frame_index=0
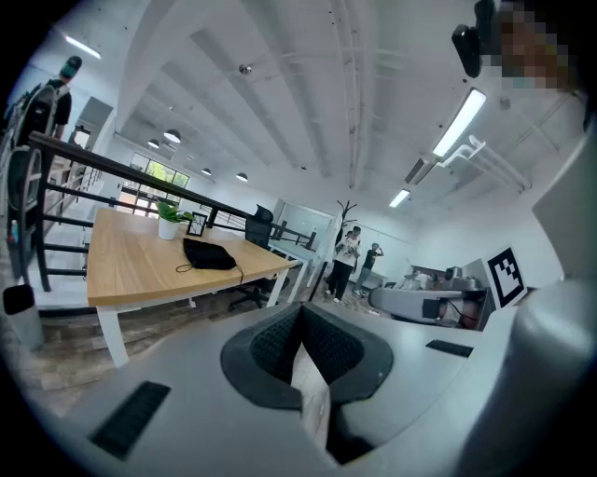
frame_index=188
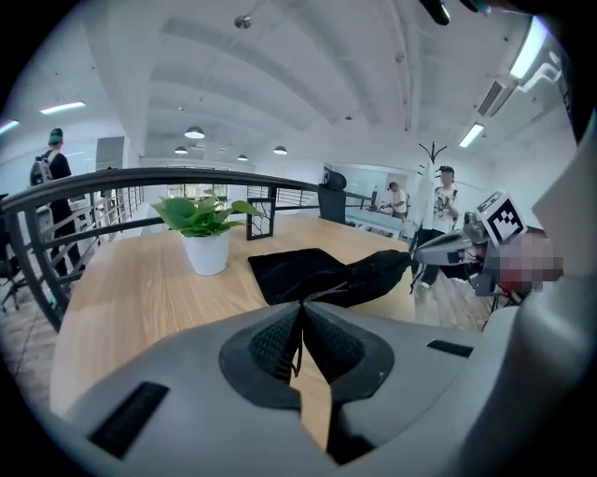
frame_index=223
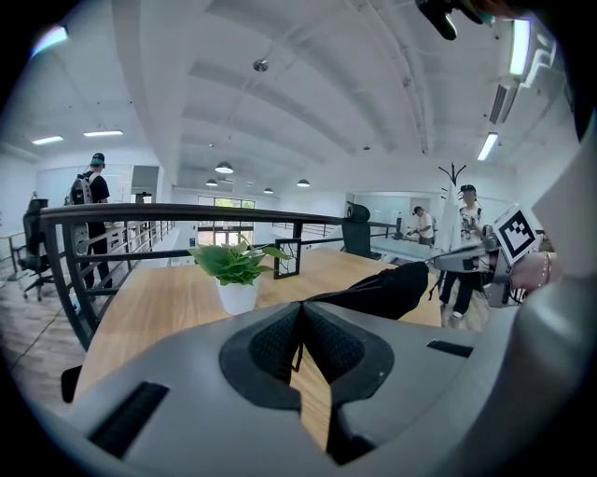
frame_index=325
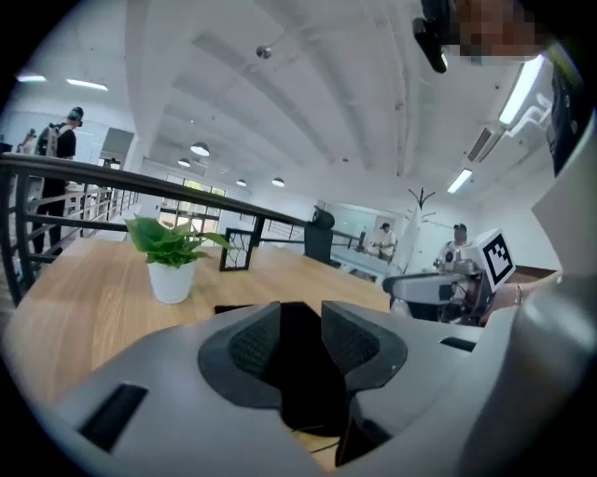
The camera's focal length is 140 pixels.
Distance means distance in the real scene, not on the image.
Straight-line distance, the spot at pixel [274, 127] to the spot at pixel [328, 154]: 6.5 feet.
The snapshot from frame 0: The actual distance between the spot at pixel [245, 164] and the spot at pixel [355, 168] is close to 16.2 feet.
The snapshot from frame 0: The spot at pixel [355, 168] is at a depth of 12.1 feet.
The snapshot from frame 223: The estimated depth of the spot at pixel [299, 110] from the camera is 9.2 feet.
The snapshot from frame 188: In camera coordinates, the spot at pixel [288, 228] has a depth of 2.3 feet.
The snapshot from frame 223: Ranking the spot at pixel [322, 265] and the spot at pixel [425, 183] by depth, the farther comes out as the spot at pixel [425, 183].
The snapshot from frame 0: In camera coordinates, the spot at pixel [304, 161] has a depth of 16.1 feet.
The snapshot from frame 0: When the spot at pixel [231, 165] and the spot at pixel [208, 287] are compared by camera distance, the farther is the spot at pixel [231, 165].
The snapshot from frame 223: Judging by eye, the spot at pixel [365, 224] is 4.0 feet from the camera.
